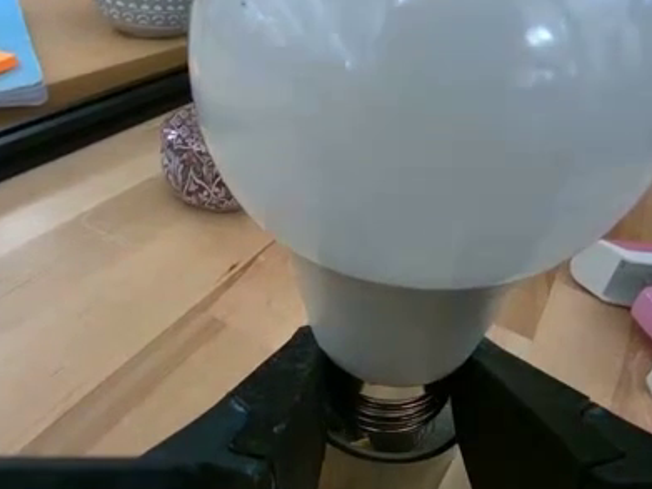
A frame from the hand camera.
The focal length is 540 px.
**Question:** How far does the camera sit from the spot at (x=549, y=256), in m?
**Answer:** Roughly 0.065 meters from the viewpoint.

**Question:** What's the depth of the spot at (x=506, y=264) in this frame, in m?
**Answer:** Estimated at 0.064 meters.

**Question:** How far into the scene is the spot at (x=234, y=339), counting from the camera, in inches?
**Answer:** 8.6 inches or so.

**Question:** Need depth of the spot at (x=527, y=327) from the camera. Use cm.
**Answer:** 24.9 centimeters or so.

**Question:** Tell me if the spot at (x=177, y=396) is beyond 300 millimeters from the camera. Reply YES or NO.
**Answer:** NO.

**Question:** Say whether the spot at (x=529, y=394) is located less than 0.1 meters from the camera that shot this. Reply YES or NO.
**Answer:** YES.

